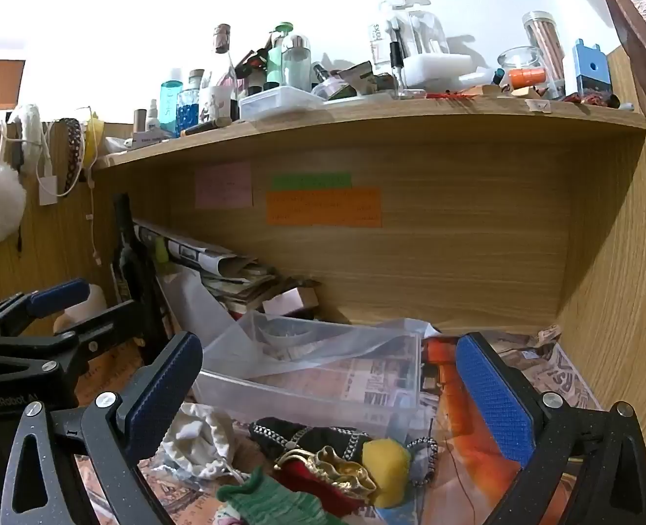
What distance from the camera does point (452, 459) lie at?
0.229m

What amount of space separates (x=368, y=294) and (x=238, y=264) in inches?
8.60

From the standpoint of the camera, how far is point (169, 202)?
57.1 cm

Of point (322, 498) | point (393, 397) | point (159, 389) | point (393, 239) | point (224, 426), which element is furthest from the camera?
point (393, 239)

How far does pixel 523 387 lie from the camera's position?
67 millimetres

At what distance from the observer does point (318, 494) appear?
0.191 m

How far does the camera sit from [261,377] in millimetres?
391

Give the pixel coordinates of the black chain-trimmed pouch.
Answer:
[307,437]

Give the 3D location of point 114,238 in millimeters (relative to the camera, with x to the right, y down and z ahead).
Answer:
(-368, -39, 442)

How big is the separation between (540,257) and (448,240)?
15.0 cm

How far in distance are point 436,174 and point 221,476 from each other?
1.447 ft

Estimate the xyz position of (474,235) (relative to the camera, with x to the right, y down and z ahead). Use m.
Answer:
(0.218, -0.037, 0.396)

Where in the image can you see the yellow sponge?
(388, 471)

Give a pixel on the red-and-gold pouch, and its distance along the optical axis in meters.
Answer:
[331,471], 0.187 meters

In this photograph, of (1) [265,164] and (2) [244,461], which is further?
(1) [265,164]

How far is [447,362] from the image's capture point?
40.9cm

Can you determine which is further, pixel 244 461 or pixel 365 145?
pixel 365 145

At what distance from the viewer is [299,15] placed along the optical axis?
41.6 cm

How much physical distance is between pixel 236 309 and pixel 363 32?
0.497 meters

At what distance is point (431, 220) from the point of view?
1.357ft
